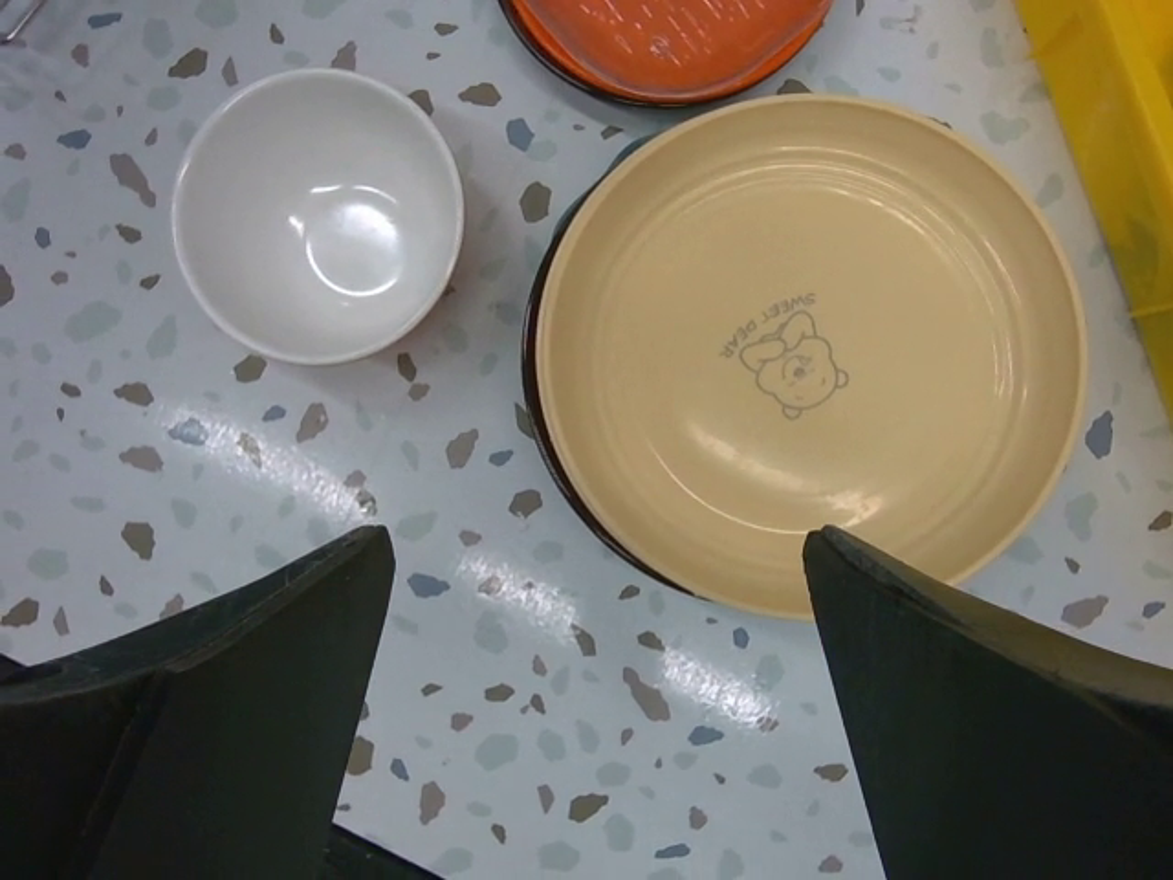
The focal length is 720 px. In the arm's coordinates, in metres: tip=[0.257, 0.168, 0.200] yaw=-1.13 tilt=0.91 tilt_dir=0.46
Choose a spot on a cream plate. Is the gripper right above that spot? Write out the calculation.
Cream plate: at (812, 316)
Going straight down, the gripper lands at: (606, 509)
Offset right in the image: about 0.082 m
Offset up in the image: about 0.076 m
Image right, in the arm's axes = (cos(yaw), sin(yaw)) = (cos(-1.13), sin(-1.13)) = (0.427, -0.904)
Image up, in the arm's axes = (-sin(yaw), cos(yaw)) = (0.904, 0.427)
Move = offset right * image right + offset up * image up = 0.082 * (0.427, -0.904) + 0.076 * (0.904, 0.427) = (0.104, -0.042) m
Target = tip + move = (0.257, 0.168) + (0.104, -0.042) = (0.361, 0.126) m
Length of the move = sqrt(0.104^2 + (-0.042)^2) = 0.112 m
Lined up (within 0.02 m)? 0.112 >= 0.02, so no
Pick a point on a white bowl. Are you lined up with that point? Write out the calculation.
White bowl: at (319, 202)
Going straight down, the gripper lands at: (606, 509)
Offset right in the image: about -0.136 m
Offset up in the image: about 0.140 m
Image right, in the arm's axes = (cos(yaw), sin(yaw)) = (cos(-1.13), sin(-1.13)) = (0.427, -0.904)
Image up, in the arm's axes = (-sin(yaw), cos(yaw)) = (0.904, 0.427)
Move = offset right * image right + offset up * image up = -0.136 * (0.427, -0.904) + 0.140 * (0.904, 0.427) = (0.068, 0.183) m
Target = tip + move = (0.257, 0.168) + (0.068, 0.183) = (0.325, 0.351) m
Length of the move = sqrt(0.068^2 + 0.183^2) = 0.195 m
Lined up (within 0.02 m)? 0.195 >= 0.02, so no
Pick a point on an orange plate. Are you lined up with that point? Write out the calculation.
Orange plate: at (636, 50)
Going straight down, the gripper lands at: (606, 509)
Offset right in the image: about 0.012 m
Offset up in the image: about 0.198 m
Image right, in the arm's axes = (cos(yaw), sin(yaw)) = (cos(-1.13), sin(-1.13)) = (0.427, -0.904)
Image up, in the arm's axes = (-sin(yaw), cos(yaw)) = (0.904, 0.427)
Move = offset right * image right + offset up * image up = 0.012 * (0.427, -0.904) + 0.198 * (0.904, 0.427) = (0.184, 0.074) m
Target = tip + move = (0.257, 0.168) + (0.184, 0.074) = (0.441, 0.242) m
Length of the move = sqrt(0.184^2 + 0.074^2) = 0.198 m
Lined up (within 0.02 m)? 0.198 >= 0.02, so no
